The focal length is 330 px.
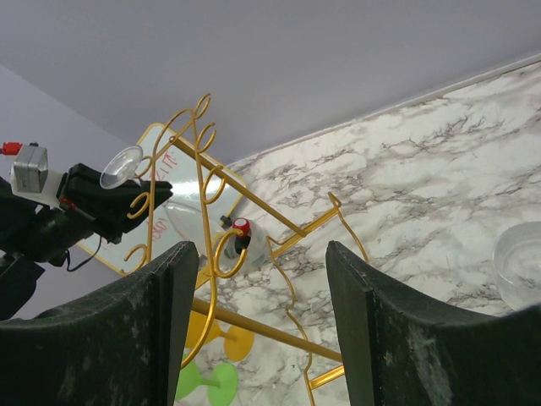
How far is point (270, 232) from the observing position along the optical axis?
2.347ft

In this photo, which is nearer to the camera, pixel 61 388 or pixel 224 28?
pixel 61 388

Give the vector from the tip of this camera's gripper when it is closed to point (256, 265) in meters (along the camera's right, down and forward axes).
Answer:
(-0.028, 0.103, 0.530)

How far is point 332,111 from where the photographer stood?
2.403ft

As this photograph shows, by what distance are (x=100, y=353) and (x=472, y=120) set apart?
2.054 ft

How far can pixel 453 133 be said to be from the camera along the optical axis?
0.555 meters

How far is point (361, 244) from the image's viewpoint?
55.9 cm

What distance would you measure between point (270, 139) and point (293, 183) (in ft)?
0.556

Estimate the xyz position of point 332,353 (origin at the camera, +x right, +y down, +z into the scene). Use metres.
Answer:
(0.068, 0.168, 0.375)

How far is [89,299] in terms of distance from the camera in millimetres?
83

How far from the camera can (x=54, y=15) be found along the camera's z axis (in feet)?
2.085

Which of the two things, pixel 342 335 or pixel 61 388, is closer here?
pixel 61 388

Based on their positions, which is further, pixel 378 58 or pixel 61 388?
pixel 378 58

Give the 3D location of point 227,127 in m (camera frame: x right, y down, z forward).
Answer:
(-0.115, -0.198, 0.840)

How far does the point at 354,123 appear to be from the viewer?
0.723 metres

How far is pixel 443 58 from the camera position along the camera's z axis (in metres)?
0.578

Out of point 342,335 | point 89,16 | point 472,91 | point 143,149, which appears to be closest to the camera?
point 342,335

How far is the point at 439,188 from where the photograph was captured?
0.520 m

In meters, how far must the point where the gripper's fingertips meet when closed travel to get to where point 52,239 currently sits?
0.395

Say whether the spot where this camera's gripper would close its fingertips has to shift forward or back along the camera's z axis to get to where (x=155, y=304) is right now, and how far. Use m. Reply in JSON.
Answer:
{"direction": "back", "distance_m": 0.053}

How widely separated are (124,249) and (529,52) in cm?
88.1

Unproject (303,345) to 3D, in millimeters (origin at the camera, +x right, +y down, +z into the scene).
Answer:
(32, 144, 339)

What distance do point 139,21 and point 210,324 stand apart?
61.6cm

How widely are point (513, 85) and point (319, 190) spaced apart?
0.370 metres

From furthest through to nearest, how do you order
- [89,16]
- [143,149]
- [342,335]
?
[143,149] > [89,16] > [342,335]

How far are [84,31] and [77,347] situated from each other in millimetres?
782

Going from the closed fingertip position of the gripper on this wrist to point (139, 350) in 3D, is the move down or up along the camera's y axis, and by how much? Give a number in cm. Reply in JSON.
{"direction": "down", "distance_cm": 1.8}
